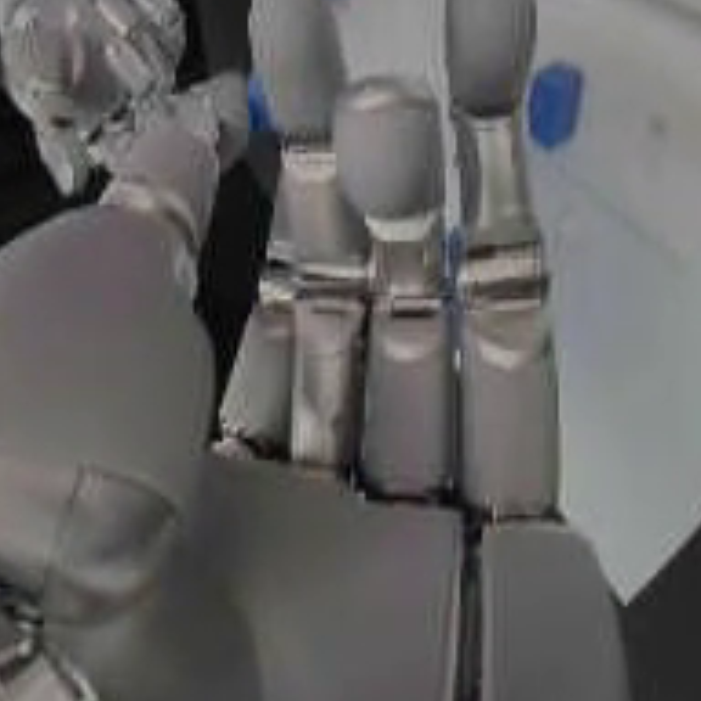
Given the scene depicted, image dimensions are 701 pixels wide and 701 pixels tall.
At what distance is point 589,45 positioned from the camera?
158mm

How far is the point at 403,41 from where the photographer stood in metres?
0.253

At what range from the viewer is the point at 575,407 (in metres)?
0.251

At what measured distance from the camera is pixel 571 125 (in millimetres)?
177

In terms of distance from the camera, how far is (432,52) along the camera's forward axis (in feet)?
0.782

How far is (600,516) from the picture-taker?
258mm

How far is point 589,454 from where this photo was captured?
0.826 ft
